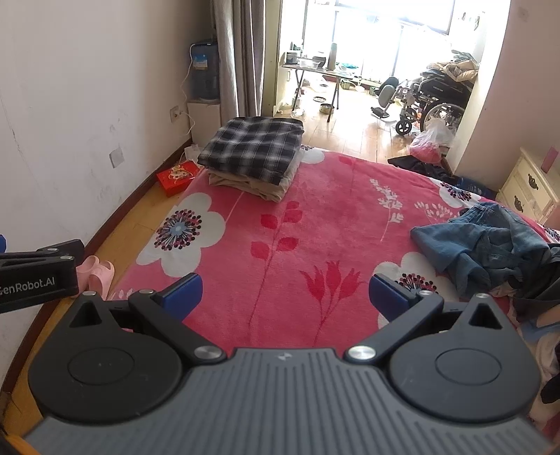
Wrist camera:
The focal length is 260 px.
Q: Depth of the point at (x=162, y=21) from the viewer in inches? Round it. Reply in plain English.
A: I'd say 39in.
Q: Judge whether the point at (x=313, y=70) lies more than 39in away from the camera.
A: Yes.
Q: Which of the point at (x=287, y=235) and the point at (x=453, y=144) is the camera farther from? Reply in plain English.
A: The point at (x=453, y=144) is farther.
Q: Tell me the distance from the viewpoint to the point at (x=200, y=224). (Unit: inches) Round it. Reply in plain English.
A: That's 25in.
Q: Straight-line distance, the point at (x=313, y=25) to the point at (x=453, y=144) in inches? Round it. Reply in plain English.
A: I'd say 75in.
